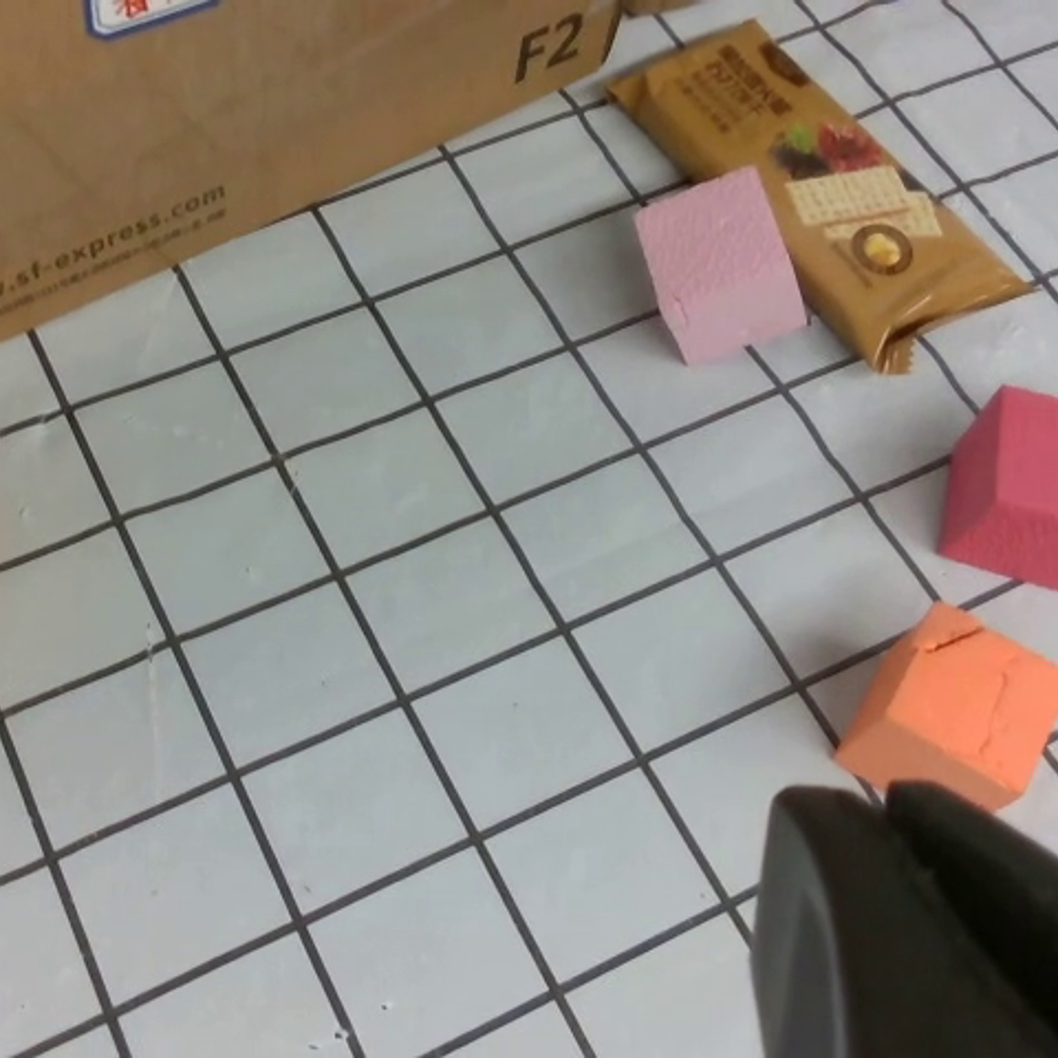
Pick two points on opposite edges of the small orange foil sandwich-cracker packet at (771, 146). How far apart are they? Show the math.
True span ~ 12.5 cm
Edges: (677, 52), (945, 321)
Span in the image = sqrt((945 - 677)**2 + (321 - 52)**2) = 380 px
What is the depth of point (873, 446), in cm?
38.7
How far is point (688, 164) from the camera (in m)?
0.429
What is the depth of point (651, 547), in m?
0.370
